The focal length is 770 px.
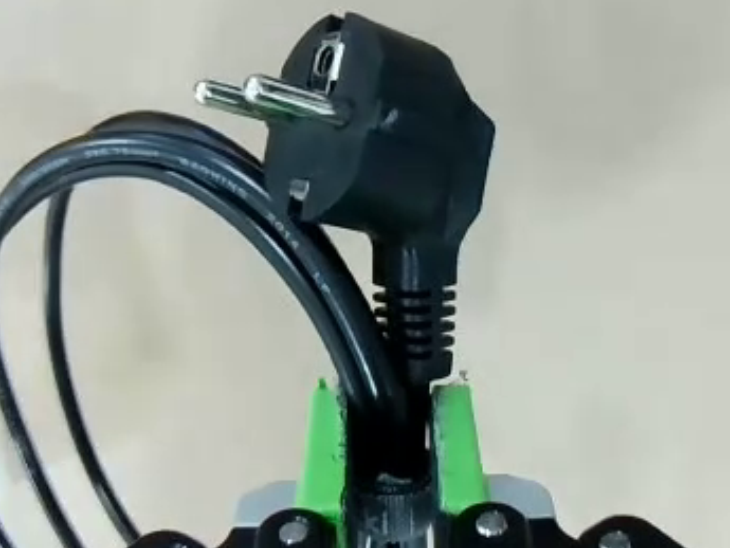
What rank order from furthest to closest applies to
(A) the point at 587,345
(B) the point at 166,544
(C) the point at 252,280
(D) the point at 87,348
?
(D) the point at 87,348 > (C) the point at 252,280 > (A) the point at 587,345 > (B) the point at 166,544

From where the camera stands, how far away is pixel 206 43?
36.6 cm

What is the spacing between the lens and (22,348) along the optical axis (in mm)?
431

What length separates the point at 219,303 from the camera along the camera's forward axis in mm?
389

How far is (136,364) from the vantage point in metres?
0.41

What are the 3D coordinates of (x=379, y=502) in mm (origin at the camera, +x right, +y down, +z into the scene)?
(3, 45, 145)

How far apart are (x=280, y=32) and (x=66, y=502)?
31.1 centimetres

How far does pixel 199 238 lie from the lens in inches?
15.17

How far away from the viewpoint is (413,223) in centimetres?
13.5

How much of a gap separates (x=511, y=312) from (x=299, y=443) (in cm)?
13.1

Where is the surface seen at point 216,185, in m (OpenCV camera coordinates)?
(-0.028, -0.016, 0.140)

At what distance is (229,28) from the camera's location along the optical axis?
36.1 cm

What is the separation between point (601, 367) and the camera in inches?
13.62

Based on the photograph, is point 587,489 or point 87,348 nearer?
point 587,489

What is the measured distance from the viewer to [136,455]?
0.42 m

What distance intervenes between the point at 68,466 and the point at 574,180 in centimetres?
33.6

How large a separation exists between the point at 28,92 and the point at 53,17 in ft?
0.15

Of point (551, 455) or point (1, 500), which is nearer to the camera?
point (551, 455)

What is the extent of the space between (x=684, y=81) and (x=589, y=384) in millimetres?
147

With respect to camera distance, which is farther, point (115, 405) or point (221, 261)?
point (115, 405)

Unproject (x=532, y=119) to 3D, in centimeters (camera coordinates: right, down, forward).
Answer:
(7.5, -6.9, 33.3)

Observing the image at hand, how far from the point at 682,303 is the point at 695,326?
1.3 cm

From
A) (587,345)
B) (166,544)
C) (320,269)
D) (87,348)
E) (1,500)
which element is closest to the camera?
(166,544)
